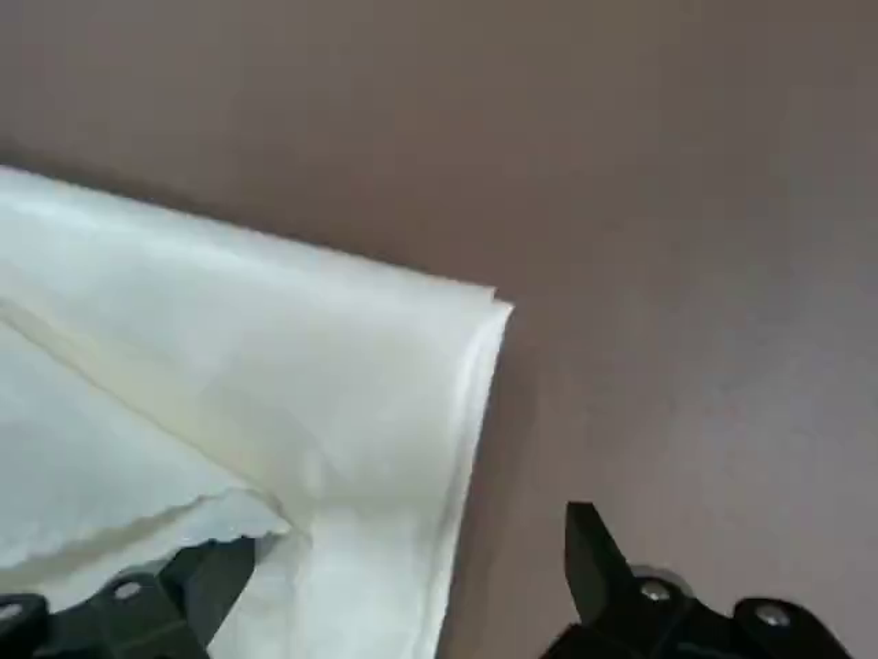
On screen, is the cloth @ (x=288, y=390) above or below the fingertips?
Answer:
In the photo, the cloth @ (x=288, y=390) is above the fingertips.
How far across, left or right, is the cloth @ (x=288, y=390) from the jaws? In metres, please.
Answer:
That's 0.034 m left.
